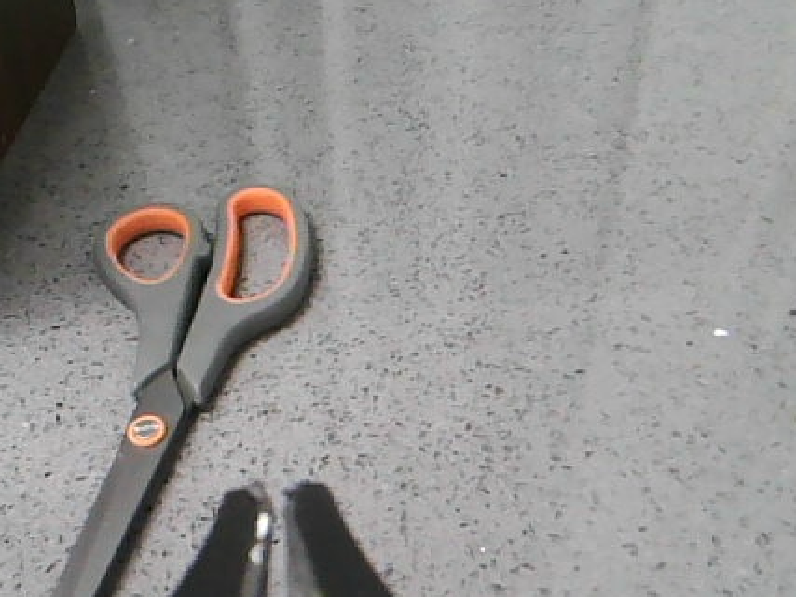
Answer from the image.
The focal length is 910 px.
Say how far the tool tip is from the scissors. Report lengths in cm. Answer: The gap is 18.5 cm.
